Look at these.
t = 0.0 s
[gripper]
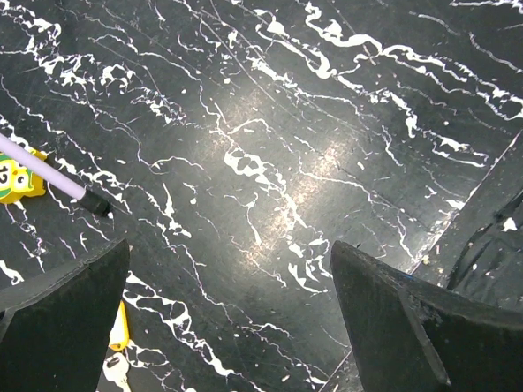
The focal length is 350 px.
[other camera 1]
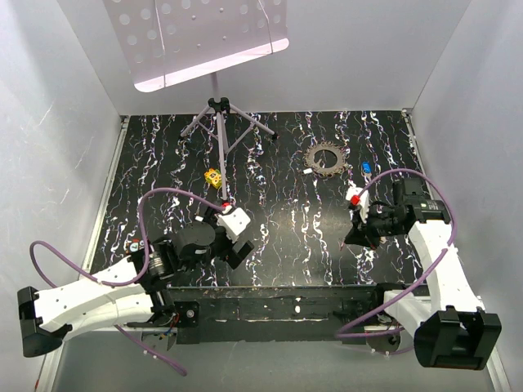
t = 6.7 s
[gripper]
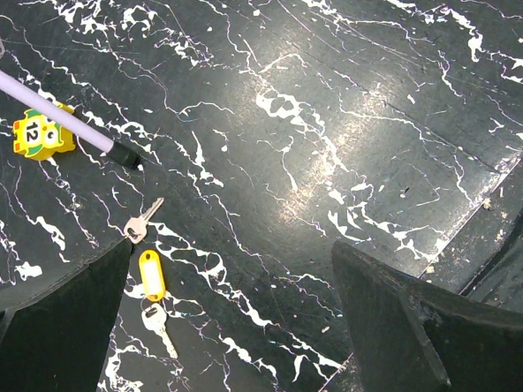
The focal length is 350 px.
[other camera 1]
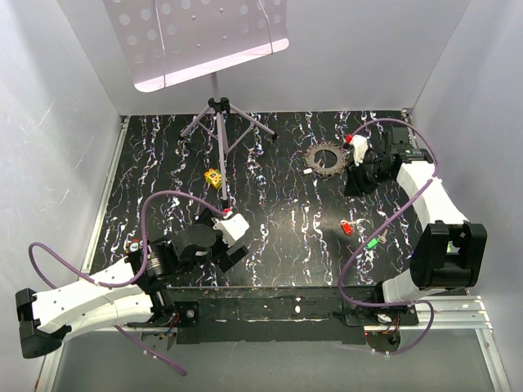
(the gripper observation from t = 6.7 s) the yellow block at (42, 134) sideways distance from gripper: left: 8.2 inches
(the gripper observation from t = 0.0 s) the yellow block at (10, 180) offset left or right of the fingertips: left: 9.5 inches
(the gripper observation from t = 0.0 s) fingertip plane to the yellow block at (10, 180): 7.1 inches
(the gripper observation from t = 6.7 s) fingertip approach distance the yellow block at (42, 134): 8.5 inches
